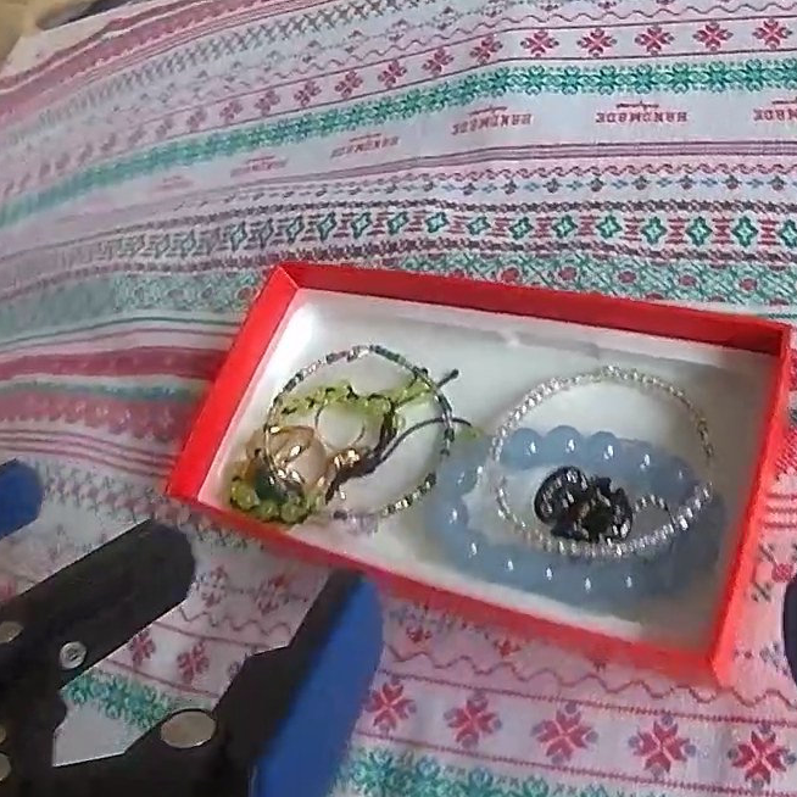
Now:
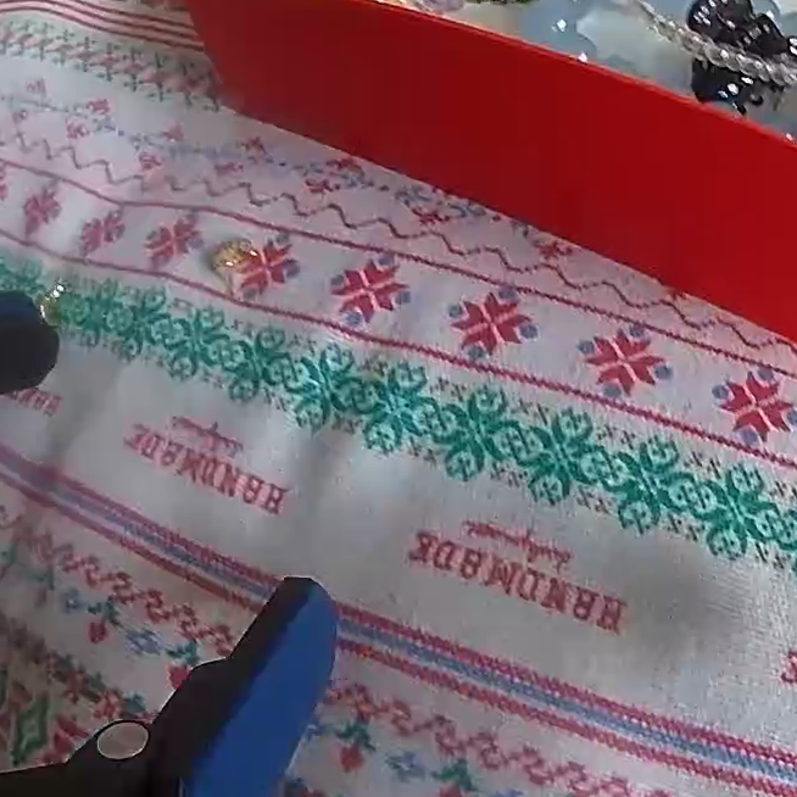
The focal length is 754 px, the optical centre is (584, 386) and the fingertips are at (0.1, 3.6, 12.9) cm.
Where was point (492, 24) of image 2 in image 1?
[405, 541]
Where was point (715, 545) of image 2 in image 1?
out of view
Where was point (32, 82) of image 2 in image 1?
[96, 534]
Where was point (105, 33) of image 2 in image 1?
[138, 477]
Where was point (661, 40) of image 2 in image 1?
[522, 534]
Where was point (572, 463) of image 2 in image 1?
out of view
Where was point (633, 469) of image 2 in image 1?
out of view
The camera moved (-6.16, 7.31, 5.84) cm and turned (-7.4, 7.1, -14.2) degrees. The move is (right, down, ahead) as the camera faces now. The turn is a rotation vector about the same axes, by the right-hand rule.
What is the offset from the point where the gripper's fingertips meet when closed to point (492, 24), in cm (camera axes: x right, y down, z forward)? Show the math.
Match in image 1: (405, 541)
Lens distortion: too large to triangulate
Depth ≈ 15.2 cm
Right of the camera ≈ -2.0 cm
Down from the camera ≈ -8.0 cm
Offset = (right, down, depth) - fingertips = (-2.0, -8.0, 15.2) - (0.1, 3.6, 12.9) = (-2.1, -11.6, 2.3) cm
Between the fingers? no
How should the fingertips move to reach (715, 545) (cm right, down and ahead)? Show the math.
Match in image 1: out of view, so can't triangulate
Depth ≈ 13.8 cm
Right of the camera = (x - centre x) × depth / focal length = (715 - 584) × 13.8 / 754 = 2.4 cm
Down from the camera = (y - centre y) × depth / focal length = (545 - 386) × 13.8 / 754 = 2.9 cm
Offset = (right, down, depth) - fingertips = (2.4, 2.9, 13.8) - (0.1, 3.6, 12.9) = (2.3, -0.7, 0.9) cm
Between the fingers? maybe
